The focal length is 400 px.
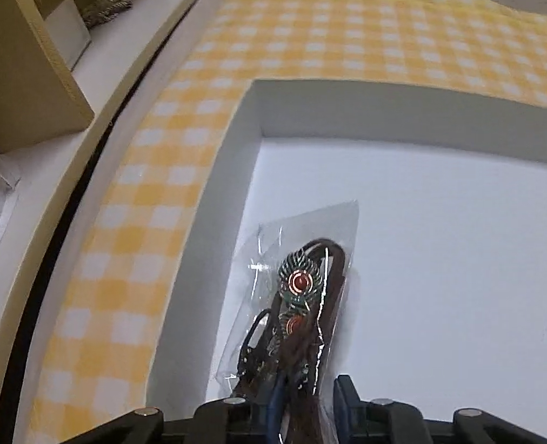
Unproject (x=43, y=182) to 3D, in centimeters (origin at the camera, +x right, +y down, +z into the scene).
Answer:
(-17.2, -3.6, 26.7)

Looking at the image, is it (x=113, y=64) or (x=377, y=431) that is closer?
(x=377, y=431)

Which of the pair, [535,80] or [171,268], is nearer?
[171,268]

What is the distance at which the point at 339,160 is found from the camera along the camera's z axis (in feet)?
0.860

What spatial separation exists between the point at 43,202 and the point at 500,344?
0.975ft

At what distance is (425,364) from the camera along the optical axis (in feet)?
0.561

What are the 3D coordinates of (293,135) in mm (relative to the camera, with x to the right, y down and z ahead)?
(13, -61, 279)

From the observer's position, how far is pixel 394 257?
210 millimetres

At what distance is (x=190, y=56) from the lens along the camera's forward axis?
382mm

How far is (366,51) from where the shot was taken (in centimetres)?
36.4

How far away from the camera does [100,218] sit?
0.837ft

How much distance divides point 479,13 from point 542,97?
187mm

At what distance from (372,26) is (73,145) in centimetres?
32.2

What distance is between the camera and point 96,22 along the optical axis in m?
0.469

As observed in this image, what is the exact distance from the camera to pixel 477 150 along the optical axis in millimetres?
258

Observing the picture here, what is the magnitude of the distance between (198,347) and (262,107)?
16.5 cm

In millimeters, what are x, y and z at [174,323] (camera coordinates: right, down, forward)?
(-39, 39, 151)

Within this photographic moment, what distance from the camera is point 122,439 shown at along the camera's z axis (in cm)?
8.1

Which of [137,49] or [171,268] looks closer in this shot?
[171,268]

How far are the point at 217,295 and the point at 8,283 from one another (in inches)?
5.60

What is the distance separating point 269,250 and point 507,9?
0.509 metres

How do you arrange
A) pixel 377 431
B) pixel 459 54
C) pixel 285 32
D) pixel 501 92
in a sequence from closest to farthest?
pixel 377 431 → pixel 501 92 → pixel 459 54 → pixel 285 32

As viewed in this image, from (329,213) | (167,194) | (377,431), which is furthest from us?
(167,194)
